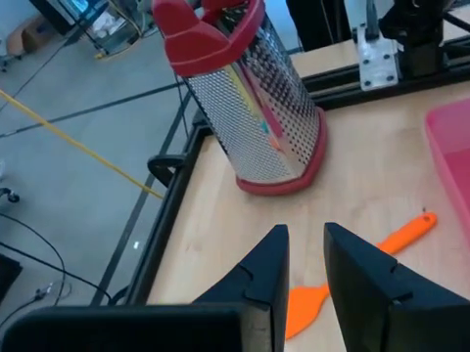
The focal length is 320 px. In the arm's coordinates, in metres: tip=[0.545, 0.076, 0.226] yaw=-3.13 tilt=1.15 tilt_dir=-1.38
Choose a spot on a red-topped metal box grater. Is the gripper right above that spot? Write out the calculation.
Red-topped metal box grater: at (250, 88)
Spot straight below the gripper: below the image
Offset right in the image: about -0.056 m
Offset up in the image: about 0.218 m
Image right, in the arm's axes = (cos(yaw), sin(yaw)) = (cos(-3.13), sin(-3.13)) = (-1.000, -0.012)
Image up, in the arm's axes = (-sin(yaw), cos(yaw)) = (0.012, -1.000)
Move = offset right * image right + offset up * image up = -0.056 * (-1.000, -0.012) + 0.218 * (0.012, -1.000) = (0.059, -0.217) m
Goal = tip + move = (0.545, 0.076) + (0.059, -0.217) = (0.604, -0.141) m
Distance to move = sqrt(0.059^2 + (-0.217)^2) = 0.225 m
Lined up (within 0.02 m)? 0.225 >= 0.02, so no
